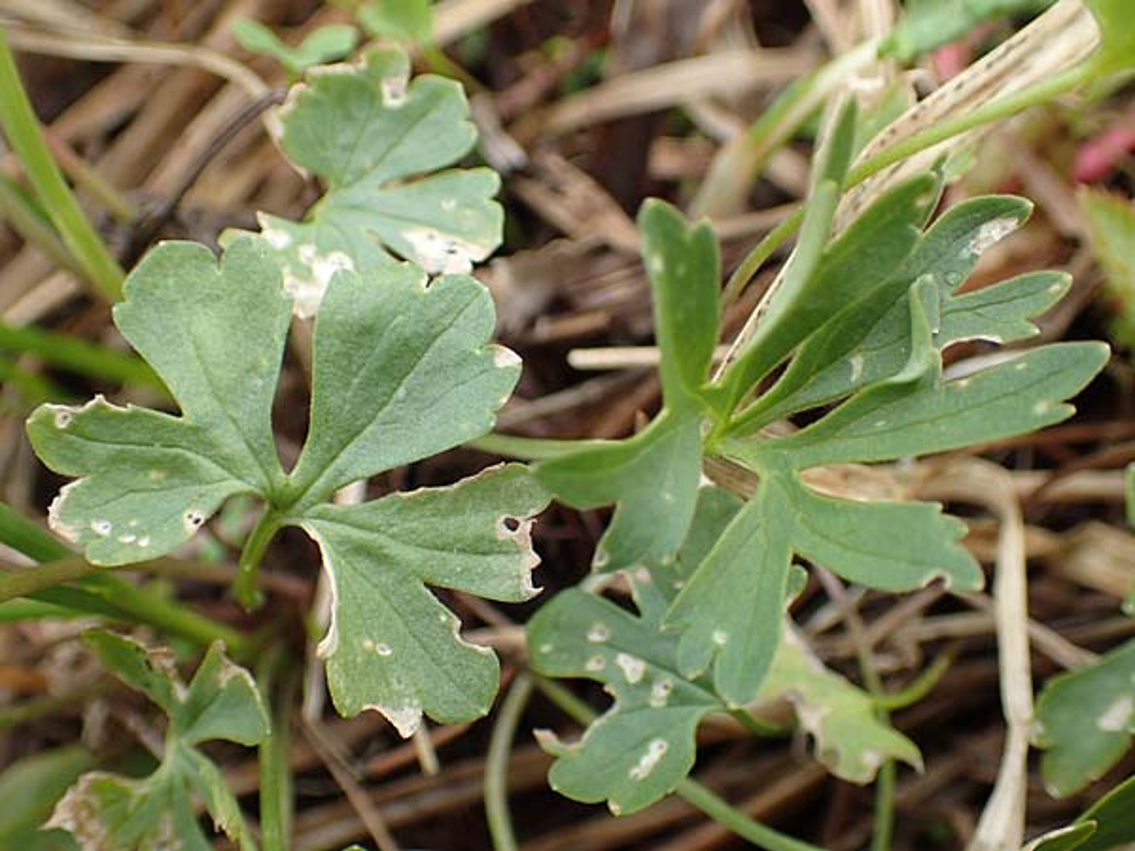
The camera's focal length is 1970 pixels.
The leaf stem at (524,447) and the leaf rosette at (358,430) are 1.4 centimetres apart.
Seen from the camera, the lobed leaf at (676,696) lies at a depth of 13.2 centimetres.
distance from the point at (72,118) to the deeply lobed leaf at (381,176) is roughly 5.8 centimetres
